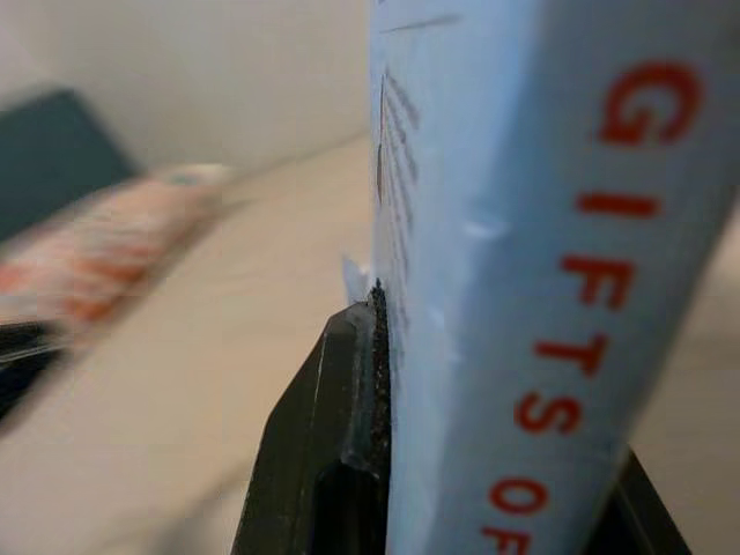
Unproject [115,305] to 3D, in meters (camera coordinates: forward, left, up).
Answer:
(0.806, 0.433, -0.053)

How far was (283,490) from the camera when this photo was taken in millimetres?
60

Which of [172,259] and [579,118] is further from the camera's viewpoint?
[172,259]

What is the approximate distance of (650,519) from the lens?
0.06m

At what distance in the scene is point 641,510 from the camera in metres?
0.06

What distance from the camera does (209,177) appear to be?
3.025ft

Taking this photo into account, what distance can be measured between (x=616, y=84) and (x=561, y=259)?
0.056 feet

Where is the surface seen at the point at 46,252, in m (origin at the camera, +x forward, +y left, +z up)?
(0.785, 0.535, 0.038)

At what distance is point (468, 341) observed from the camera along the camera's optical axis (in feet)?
0.17

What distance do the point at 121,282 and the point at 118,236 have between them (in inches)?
3.21

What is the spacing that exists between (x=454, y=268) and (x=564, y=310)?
13 millimetres

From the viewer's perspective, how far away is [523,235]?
0.158 feet

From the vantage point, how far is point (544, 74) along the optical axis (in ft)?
0.14

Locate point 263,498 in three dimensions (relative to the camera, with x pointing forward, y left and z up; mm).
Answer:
(60, 13, -29)

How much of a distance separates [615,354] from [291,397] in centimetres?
4.3

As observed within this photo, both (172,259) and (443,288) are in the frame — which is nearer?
(443,288)

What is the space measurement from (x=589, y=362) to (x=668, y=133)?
0.03 meters

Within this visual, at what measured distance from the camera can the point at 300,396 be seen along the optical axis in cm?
6.8

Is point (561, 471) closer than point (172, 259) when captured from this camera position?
Yes

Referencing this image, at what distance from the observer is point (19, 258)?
2.557 feet

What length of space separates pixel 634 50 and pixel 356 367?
0.05 metres
